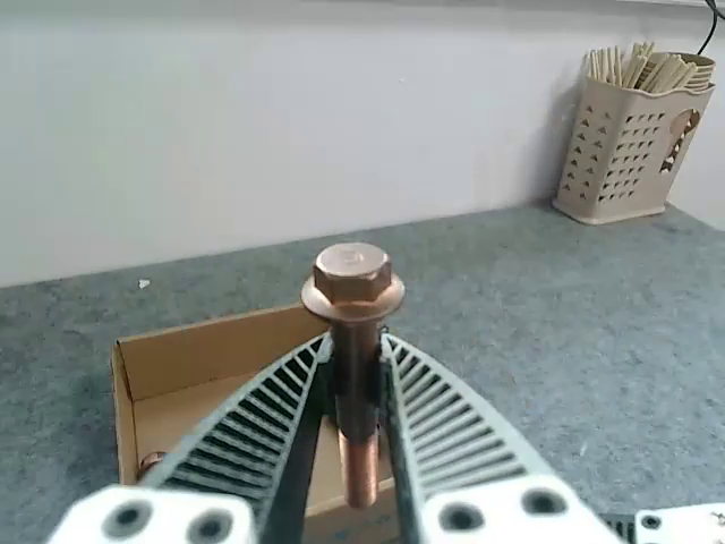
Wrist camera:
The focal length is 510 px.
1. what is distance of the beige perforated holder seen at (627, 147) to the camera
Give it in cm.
about 58.3 centimetres
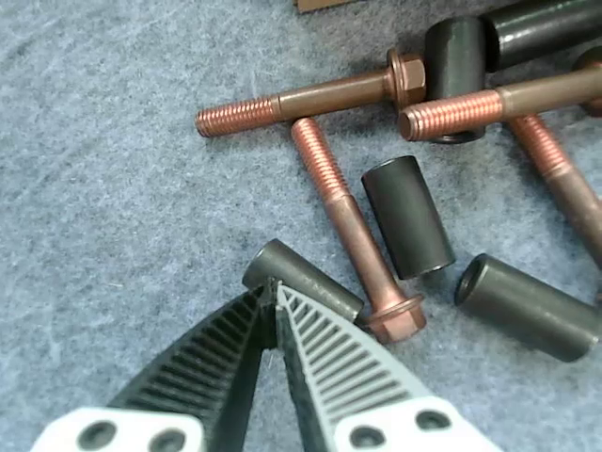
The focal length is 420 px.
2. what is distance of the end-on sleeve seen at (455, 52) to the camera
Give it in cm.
about 12.6 centimetres
